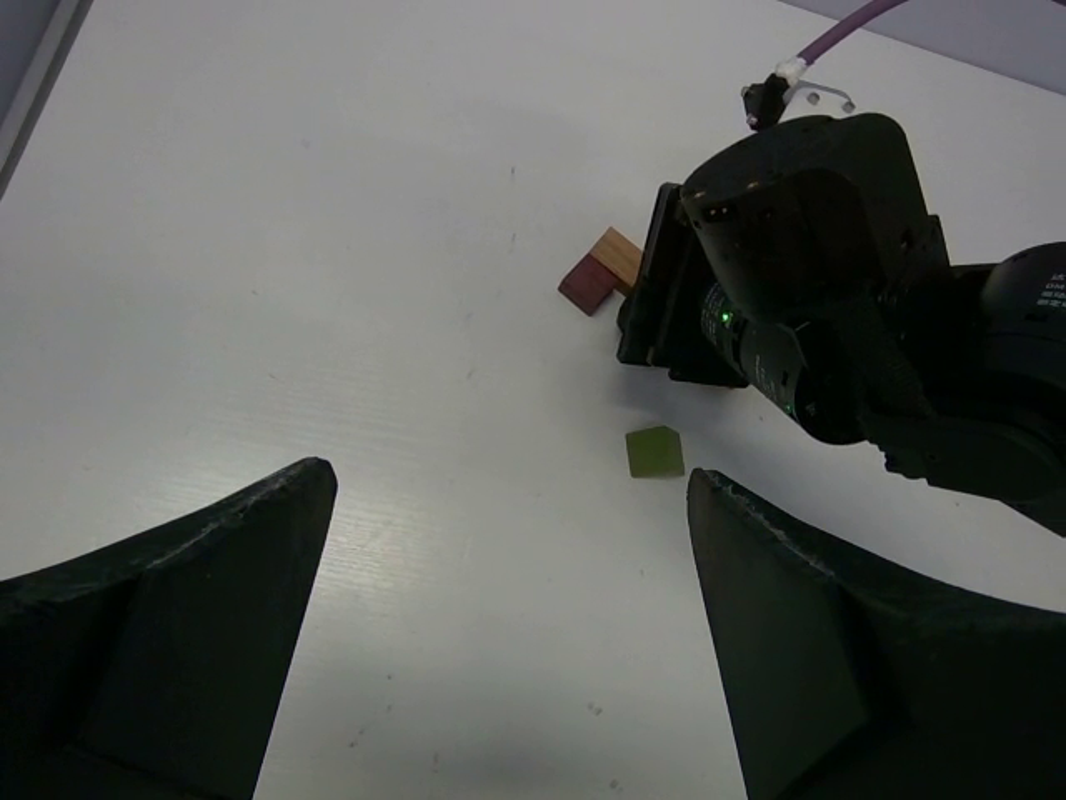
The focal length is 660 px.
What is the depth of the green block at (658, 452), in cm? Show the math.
Actual span ≈ 3.5 cm
Edge pixels: (628, 457), (680, 449)
Span in pixels = sqrt((680 - 628)^2 + (457 - 449)^2) = 53 px
Distance = focal length * actual span / span in pixels = 660 * 3.5 / 53 = 43.6 cm
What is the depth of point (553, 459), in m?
0.411
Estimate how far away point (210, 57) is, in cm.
43.7
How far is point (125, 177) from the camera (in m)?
0.398
